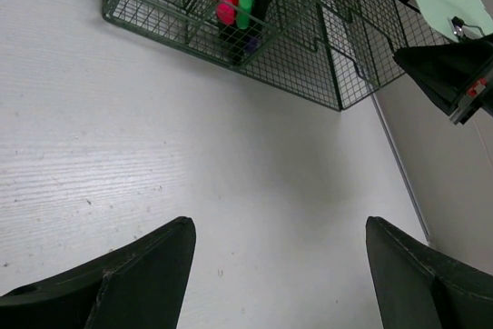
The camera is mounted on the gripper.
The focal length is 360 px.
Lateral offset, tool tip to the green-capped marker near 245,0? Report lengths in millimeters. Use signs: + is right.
-45
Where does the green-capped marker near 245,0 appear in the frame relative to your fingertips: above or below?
above
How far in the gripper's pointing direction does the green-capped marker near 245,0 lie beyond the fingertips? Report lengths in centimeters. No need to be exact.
32
